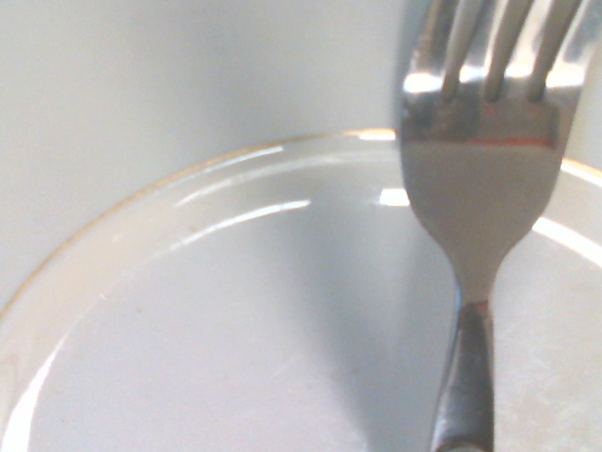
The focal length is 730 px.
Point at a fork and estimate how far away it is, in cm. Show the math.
Location: (488, 109)
Edge pixels: (401, 135), (556, 179)
Span in the image = sqrt((556 - 401)^2 + (179 - 135)^2) = 161 px
Physical span ≈ 2.6 cm
Depth = focal length * physical span / span in the image = 730 * 2.6 / 161 = 11.8 cm
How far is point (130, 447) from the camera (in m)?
0.149
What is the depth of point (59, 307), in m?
0.138
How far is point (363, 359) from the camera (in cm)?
14.1
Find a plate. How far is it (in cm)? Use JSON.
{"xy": [156, 30], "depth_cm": 11.1}
